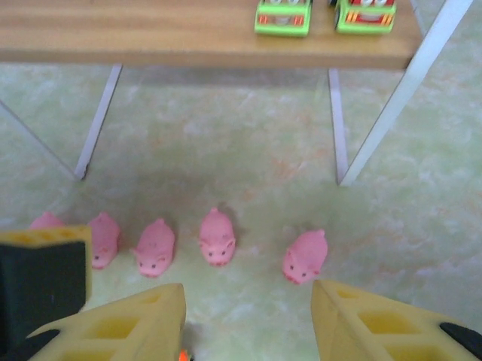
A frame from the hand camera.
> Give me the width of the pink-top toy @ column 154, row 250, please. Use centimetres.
Looks like 4 centimetres.
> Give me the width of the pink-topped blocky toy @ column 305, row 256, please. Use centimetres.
Looks like 3 centimetres.
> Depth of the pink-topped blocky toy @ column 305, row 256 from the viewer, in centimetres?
It's about 25 centimetres away.
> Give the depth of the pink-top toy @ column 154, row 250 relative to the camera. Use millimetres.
About 252 millimetres from the camera.
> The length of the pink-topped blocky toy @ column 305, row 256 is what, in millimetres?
Roughly 49 millimetres at its longest.
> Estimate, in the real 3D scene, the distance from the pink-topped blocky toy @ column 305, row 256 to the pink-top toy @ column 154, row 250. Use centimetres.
Roughly 13 centimetres in a straight line.
